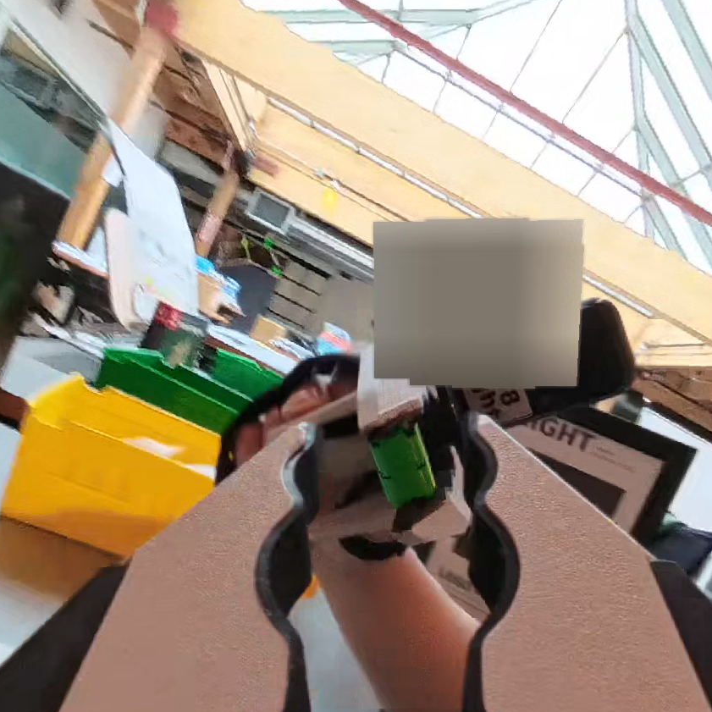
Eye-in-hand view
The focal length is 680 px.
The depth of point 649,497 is 68.8 cm.
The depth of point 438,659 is 38.0 cm.
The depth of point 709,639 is 7.3 cm.
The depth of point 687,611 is 7.8 cm.
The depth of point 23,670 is 7.5 cm.
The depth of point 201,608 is 8.3 cm.
